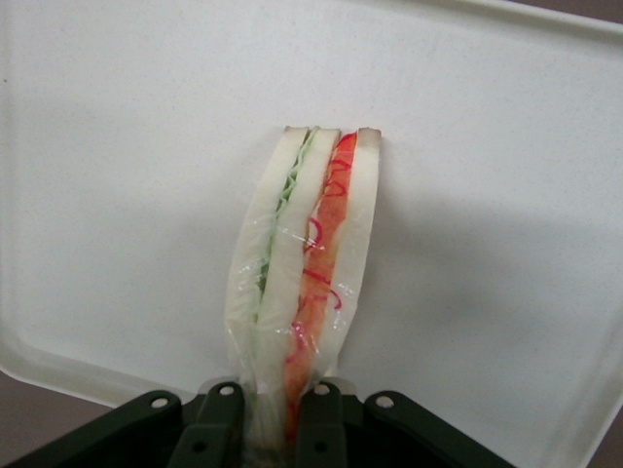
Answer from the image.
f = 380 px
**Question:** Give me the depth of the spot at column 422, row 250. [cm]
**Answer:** 19.9cm

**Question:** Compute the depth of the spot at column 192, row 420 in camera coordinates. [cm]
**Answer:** 10.9cm

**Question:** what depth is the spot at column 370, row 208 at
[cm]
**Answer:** 14.2cm

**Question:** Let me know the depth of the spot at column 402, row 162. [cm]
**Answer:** 18.8cm

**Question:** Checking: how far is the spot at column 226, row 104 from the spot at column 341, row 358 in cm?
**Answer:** 15.5cm

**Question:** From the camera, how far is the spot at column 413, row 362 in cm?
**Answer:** 21.7cm

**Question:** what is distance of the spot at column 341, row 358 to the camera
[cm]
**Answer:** 22.3cm

